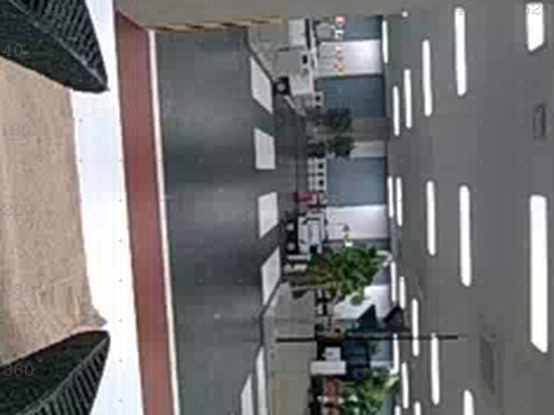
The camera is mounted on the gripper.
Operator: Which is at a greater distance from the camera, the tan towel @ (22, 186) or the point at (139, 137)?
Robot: point at (139, 137)
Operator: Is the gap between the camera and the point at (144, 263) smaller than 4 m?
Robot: Yes
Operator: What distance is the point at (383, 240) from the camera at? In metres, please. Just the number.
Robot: 9.38
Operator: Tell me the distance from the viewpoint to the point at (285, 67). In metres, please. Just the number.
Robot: 8.54
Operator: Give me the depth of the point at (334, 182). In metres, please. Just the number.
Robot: 9.52
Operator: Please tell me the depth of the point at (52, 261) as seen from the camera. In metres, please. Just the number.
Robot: 0.50
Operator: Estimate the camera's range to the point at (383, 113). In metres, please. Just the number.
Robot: 9.31
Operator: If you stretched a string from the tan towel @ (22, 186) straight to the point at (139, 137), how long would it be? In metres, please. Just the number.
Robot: 2.55
